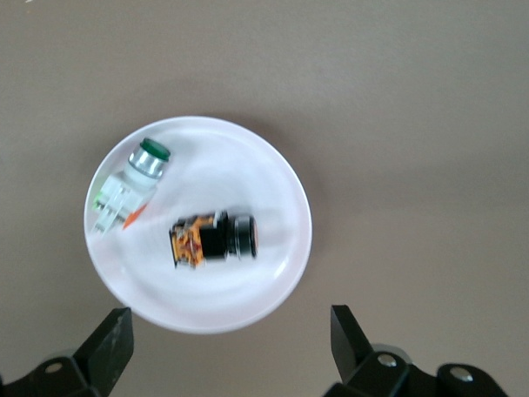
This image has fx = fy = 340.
(1) If you nudge a selection box from the green-and-silver component at [130, 186] to the orange switch at [213, 239] on this image using arrow keys, do you press left or right?
Solution: Right.
(2) If this photo were flipped horizontally, which side of the orange switch at [213, 239] would the green-and-silver component at [130, 186] appear on, left or right?
Solution: Right.
